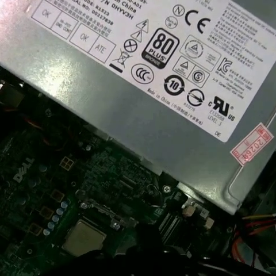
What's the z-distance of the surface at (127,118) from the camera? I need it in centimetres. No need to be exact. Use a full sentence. The depth of the surface at (127,118) is 8 centimetres.
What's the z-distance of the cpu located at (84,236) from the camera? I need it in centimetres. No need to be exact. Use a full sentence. The depth of the cpu located at (84,236) is 21 centimetres.
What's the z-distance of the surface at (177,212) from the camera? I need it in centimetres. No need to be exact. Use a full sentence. The depth of the surface at (177,212) is 21 centimetres.
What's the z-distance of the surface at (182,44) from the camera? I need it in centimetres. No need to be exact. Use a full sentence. The depth of the surface at (182,44) is 8 centimetres.
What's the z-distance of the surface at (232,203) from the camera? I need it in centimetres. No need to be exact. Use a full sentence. The depth of the surface at (232,203) is 8 centimetres.
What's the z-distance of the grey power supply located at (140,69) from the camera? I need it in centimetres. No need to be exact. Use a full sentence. The depth of the grey power supply located at (140,69) is 8 centimetres.
